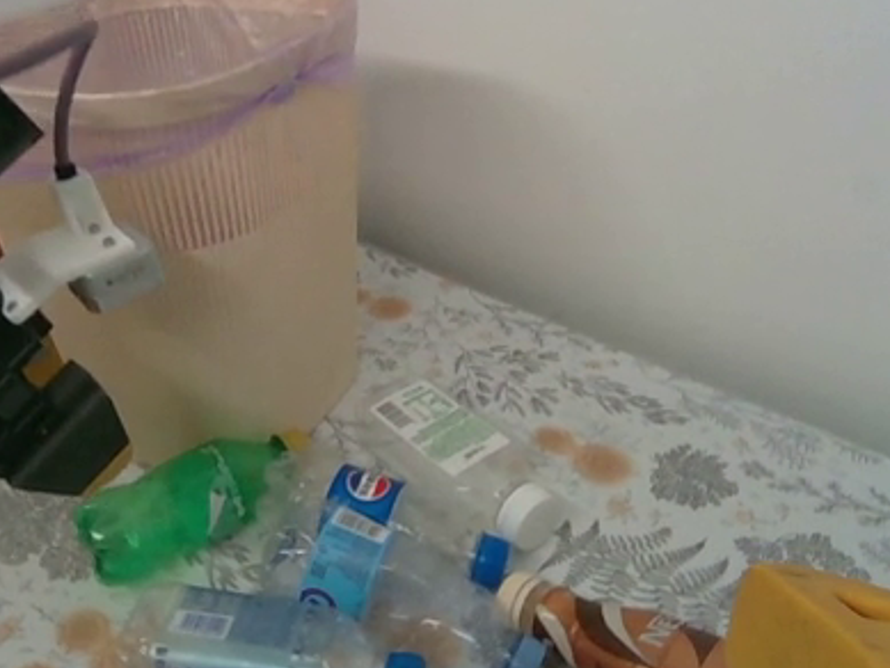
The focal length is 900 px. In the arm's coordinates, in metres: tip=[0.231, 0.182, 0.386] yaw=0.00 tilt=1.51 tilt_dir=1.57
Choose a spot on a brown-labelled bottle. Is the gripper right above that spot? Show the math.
Brown-labelled bottle: at (655, 664)
Where the gripper would land: below the image
Offset right in the image ≈ 0.129 m
Offset up in the image ≈ 0.225 m
Image right, in the arm's axes = (cos(yaw), sin(yaw)) = (cos(0.00), sin(0.00)) = (1.000, 0.000)
Image up, in the arm's axes = (-sin(yaw), cos(yaw)) = (0.000, 1.000)
Move = offset right × image right + offset up × image up = 0.129 × (1.000, 0.000) + 0.225 × (0.000, 1.000) = (0.129, 0.225) m
New position = tip + move = (0.231, 0.182) + (0.129, 0.225) = (0.360, 0.407) m
Length of the move = √(0.129² + 0.225²) = 0.259 m
Lined up (within 0.02 m)? 0.259 ≥ 0.02, so no
